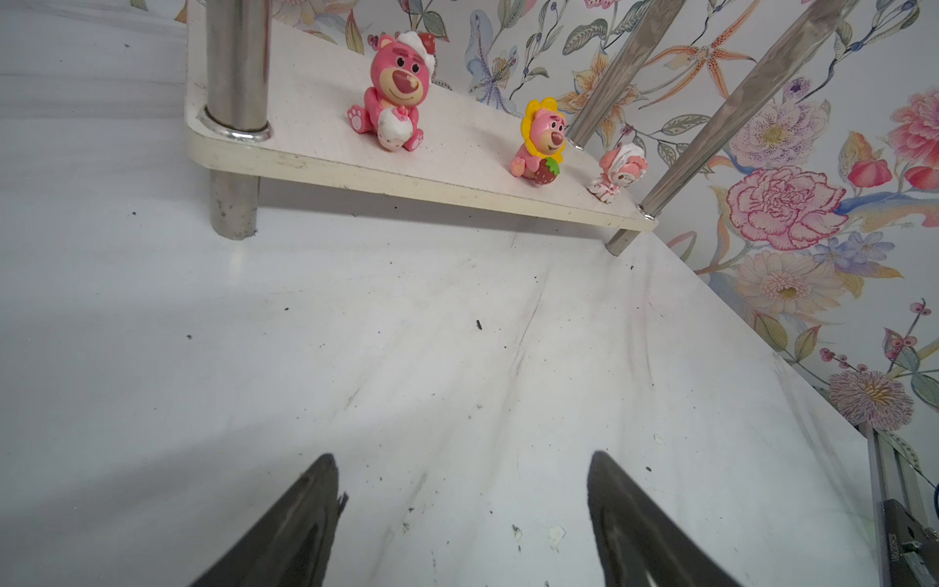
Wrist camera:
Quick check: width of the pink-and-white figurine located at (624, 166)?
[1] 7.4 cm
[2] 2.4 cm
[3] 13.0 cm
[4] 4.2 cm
[4] 4.2 cm
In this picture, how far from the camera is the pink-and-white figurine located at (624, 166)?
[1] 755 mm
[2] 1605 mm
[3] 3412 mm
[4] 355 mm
[4] 355 mm
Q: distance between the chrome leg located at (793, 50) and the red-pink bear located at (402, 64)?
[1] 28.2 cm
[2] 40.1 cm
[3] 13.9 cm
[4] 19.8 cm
[2] 40.1 cm
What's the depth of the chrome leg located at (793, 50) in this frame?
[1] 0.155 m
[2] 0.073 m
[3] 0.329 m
[3] 0.329 m
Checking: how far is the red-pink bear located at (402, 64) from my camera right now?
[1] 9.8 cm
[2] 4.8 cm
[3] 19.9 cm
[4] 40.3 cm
[3] 19.9 cm
